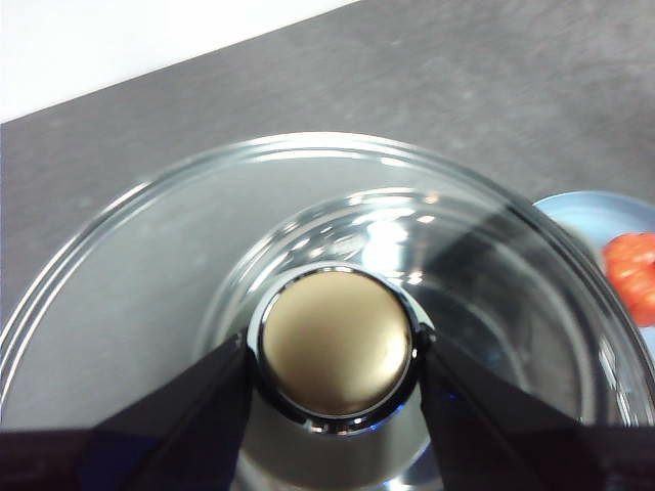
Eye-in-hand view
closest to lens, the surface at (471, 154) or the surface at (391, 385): surface at (391, 385)
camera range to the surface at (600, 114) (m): 0.57
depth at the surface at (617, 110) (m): 0.58
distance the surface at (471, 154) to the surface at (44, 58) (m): 0.54
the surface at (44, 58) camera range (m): 0.58
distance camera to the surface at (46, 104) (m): 0.62
